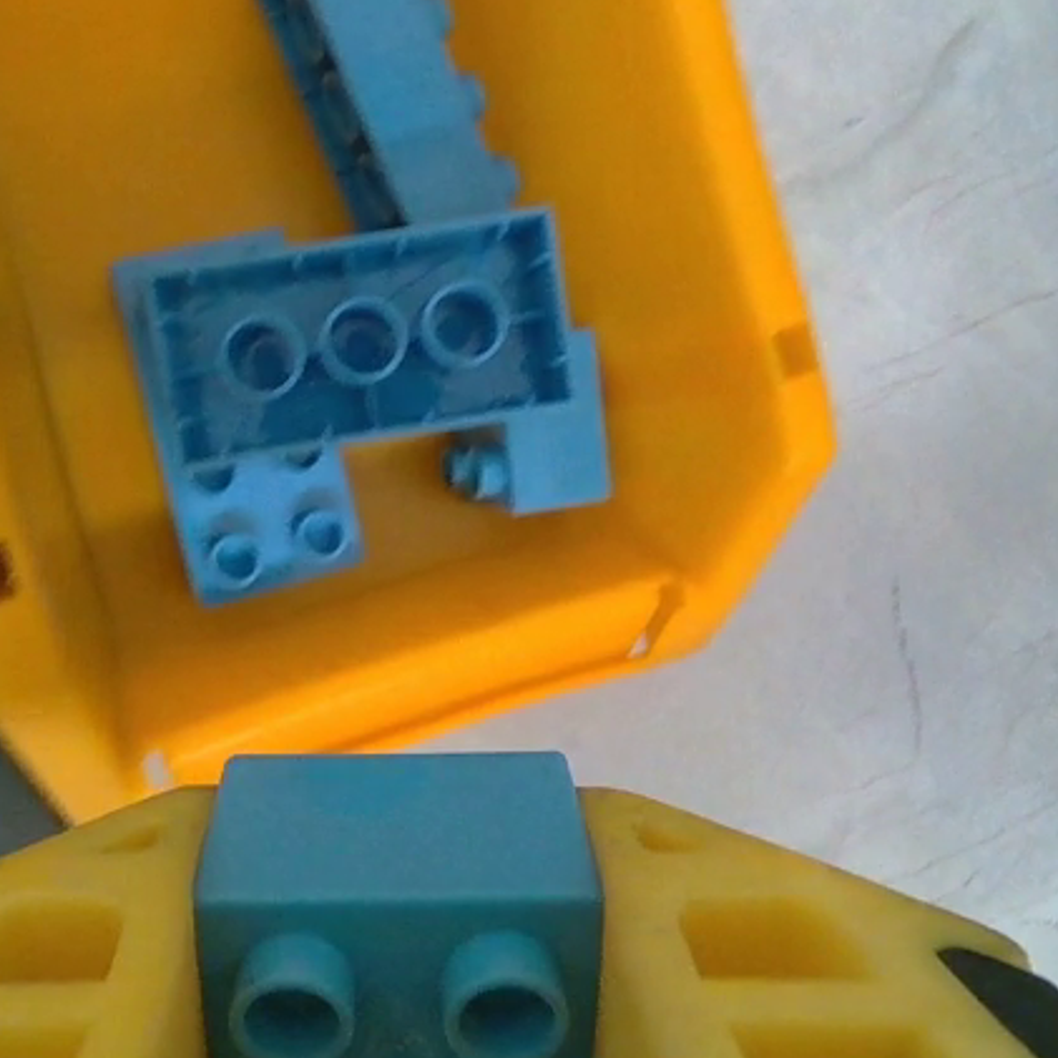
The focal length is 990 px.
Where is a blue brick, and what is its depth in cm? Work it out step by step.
Position in the image: (423, 327)
Endpoints: (153, 371), (563, 309)
Size in the image = sqrt((563 - 153)**2 + (371 - 309)**2) = 415 px
True size ~ 6.4 cm
Depth = focal length * true size / size in the image = 990 * 6.4 / 415 = 15.3 cm
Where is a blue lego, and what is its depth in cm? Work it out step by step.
Position in the image: (395, 910)
Endpoints: (194, 914), (601, 914)
Size in the image = 601 - 194 = 407 px
True size ~ 2.9 cm
Depth = focal length * true size / size in the image = 990 * 2.9 / 407 = 7.1 cm
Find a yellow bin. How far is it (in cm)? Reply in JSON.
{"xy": [43, 81], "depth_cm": 18.6}
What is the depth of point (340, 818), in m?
0.08
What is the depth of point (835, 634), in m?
0.24
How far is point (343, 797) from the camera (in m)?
0.08
